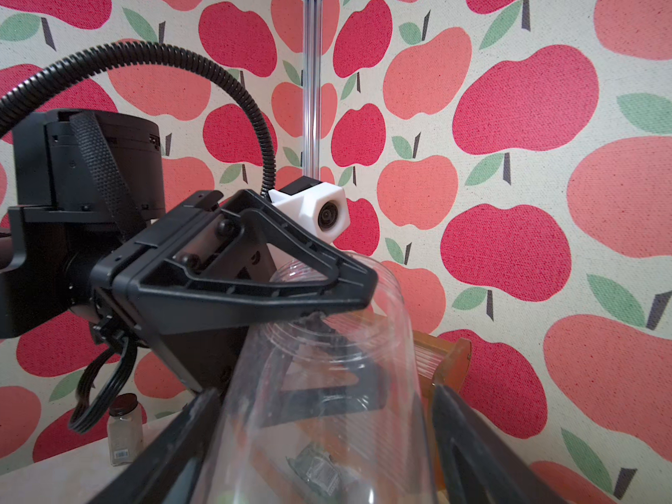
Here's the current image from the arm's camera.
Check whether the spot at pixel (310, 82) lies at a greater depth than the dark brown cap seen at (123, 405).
yep

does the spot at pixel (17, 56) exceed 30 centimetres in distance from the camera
yep

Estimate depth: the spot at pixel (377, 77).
The camera is 63.5 centimetres from the spot at pixel (377, 77).

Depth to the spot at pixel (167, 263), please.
I'd estimate 9.7 centimetres.

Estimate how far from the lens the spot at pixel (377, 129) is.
Around 64.4 centimetres.

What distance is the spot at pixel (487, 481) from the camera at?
The camera is 7.4 centimetres from the spot at pixel (487, 481).

